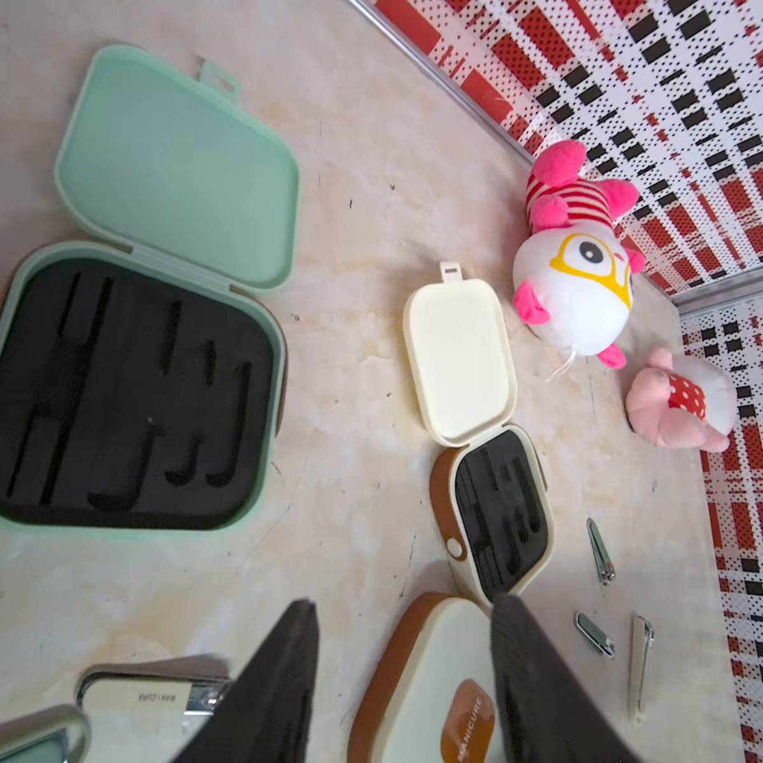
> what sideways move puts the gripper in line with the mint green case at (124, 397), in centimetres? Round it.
left: 11 cm
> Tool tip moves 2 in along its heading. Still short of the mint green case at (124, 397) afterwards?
yes
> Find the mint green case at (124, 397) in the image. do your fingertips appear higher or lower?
lower
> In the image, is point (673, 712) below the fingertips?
yes
